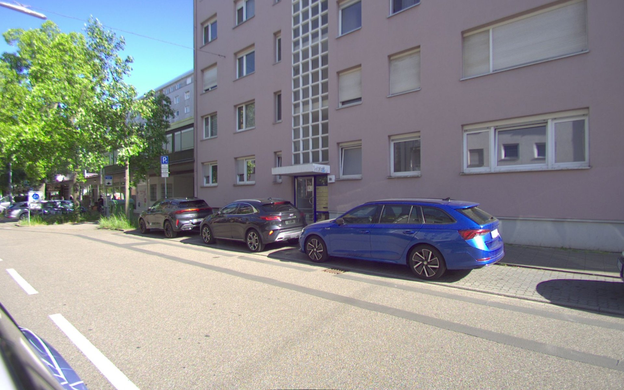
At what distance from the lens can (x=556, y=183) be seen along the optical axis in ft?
26.9

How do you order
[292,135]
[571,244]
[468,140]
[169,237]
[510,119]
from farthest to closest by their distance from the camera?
[292,135] → [169,237] → [468,140] → [510,119] → [571,244]

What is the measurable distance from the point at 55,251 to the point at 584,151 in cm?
1505

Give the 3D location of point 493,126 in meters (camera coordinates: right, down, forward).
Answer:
(5.37, -1.90, 9.33)

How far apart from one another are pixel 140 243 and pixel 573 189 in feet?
43.6

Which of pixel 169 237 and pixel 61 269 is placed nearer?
pixel 61 269

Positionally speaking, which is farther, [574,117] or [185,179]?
[185,179]

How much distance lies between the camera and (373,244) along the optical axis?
6651 millimetres

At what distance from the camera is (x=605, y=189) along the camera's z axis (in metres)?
7.58

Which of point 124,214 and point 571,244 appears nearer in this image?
point 571,244

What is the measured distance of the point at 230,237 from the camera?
10.1 metres

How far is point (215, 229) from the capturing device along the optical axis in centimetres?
1089

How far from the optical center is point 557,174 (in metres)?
8.18

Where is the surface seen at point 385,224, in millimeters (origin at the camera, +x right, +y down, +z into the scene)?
(1599, 595, 6586)

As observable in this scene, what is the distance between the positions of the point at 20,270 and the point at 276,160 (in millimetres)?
10104

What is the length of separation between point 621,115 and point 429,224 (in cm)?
559

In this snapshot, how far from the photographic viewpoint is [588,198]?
780 cm

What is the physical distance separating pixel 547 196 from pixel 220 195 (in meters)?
14.8

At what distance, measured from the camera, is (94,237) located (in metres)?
14.1

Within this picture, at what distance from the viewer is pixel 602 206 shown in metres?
7.64

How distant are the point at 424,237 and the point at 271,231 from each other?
4.24 metres

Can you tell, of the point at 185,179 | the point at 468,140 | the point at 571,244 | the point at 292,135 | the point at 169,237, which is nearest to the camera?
the point at 571,244

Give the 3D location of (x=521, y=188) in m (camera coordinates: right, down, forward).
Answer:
(5.74, -0.15, 8.69)
